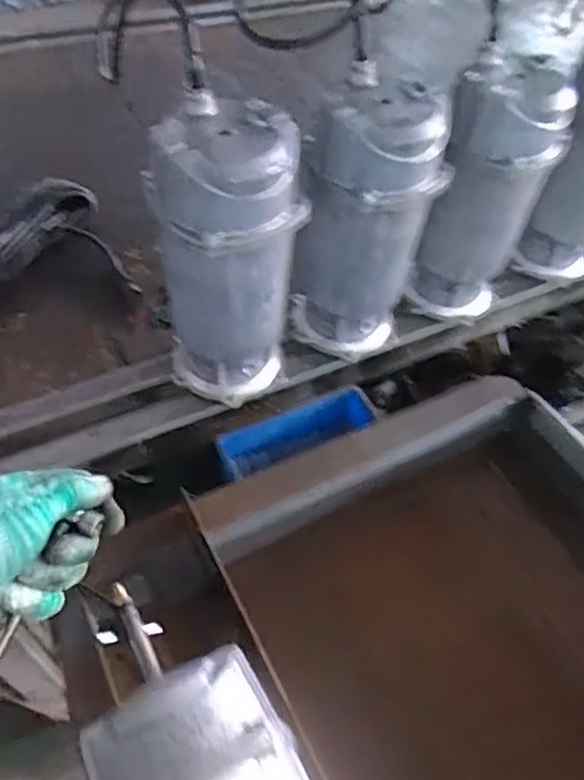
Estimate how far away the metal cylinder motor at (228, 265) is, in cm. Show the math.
Edge pixels: (205, 88), (254, 395)
Physical size ≈ 31.5 cm
Size in pixels = √((254 − 205)² + (395 − 88)²) = 311 px
Focal length ≈ 610 px
Distance from the camera = focal length × physical size / size in pixels = 610 × 31.5 / 311 = 61.8 cm
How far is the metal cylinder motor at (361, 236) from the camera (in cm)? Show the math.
Edge pixels: (383, 80), (357, 358)
Physical size ≈ 30.8 cm
Size in pixels = √((383 − 357)² + (358 − 80)²) = 279 px
Distance from the camera = focal length × physical size / size in pixels = 610 × 30.8 / 279 = 67.3 cm
